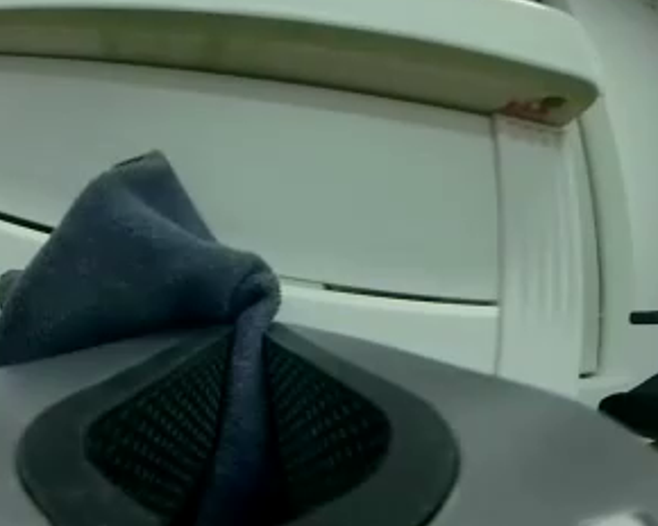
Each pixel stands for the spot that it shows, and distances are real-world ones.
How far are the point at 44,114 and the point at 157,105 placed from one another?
60 millimetres

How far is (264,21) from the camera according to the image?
4.25 inches

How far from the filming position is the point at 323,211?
5.35 inches

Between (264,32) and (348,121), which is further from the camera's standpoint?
(348,121)

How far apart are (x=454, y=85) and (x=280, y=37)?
0.08 m

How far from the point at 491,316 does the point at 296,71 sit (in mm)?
131

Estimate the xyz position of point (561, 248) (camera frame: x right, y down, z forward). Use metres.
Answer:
(0.107, -0.001, 0.153)

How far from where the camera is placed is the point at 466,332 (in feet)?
0.45

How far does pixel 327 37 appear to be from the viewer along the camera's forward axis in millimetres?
115

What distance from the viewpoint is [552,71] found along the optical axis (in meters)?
0.13

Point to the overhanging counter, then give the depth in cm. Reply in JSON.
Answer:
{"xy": [200, 41], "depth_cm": 11.5}

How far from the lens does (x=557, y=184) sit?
0.16 m

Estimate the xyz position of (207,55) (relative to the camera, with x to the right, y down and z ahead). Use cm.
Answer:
(-5.1, -8.9, 12.3)

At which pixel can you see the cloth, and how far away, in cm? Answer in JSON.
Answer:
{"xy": [135, 255], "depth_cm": 9.8}

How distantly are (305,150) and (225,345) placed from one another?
0.268 feet

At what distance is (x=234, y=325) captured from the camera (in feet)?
0.35

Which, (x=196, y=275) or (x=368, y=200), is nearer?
(x=196, y=275)

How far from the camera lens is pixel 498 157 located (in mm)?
152

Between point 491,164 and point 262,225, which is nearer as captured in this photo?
point 262,225
